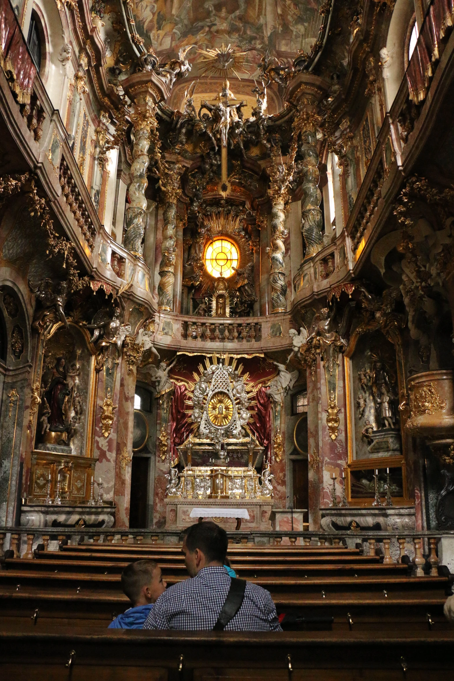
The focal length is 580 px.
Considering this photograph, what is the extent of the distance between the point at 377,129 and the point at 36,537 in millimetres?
11079

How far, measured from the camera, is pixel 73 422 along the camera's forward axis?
14461 millimetres

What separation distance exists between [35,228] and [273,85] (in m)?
15.2

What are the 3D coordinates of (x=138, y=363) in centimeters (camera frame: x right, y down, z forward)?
(-255, 66, 1672)

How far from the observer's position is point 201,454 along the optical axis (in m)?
18.2

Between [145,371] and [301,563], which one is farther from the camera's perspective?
[145,371]

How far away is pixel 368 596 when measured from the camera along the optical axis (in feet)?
15.4

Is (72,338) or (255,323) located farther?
(255,323)

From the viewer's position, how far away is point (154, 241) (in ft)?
68.9

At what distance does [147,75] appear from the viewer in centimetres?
1831

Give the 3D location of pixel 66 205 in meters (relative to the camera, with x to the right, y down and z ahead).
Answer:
(-3.24, -2.73, 11.69)

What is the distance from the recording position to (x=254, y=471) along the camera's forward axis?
17.3m

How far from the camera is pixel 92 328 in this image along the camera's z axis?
15180 millimetres

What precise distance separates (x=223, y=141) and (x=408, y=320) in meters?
11.3

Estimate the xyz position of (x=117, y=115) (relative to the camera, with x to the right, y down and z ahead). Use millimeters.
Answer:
(-3212, -6581, 16938)

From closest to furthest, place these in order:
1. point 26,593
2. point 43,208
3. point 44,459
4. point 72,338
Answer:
point 26,593 → point 43,208 → point 44,459 → point 72,338

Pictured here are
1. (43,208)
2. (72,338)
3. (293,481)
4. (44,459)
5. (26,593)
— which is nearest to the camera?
(26,593)

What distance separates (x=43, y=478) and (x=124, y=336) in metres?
4.69

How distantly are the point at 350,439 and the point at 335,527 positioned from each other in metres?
2.35

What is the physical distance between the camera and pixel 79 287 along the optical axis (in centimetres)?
1305

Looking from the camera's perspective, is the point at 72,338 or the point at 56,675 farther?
the point at 72,338

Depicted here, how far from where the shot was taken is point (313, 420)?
617 inches

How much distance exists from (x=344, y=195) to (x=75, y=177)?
24.5 ft
